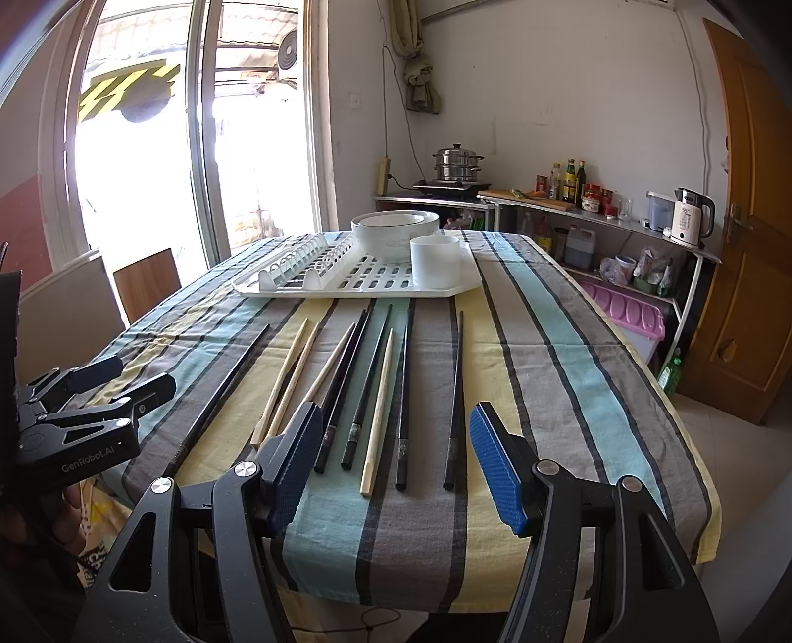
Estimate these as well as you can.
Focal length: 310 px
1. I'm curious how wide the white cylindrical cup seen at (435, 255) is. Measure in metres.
0.066 m
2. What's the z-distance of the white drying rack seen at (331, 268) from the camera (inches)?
The camera is 18.7 in from the white drying rack seen at (331, 268).
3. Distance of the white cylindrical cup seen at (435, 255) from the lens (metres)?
0.385 m or so.
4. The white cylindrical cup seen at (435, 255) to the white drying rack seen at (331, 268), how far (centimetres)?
I'd say 17.8 cm.
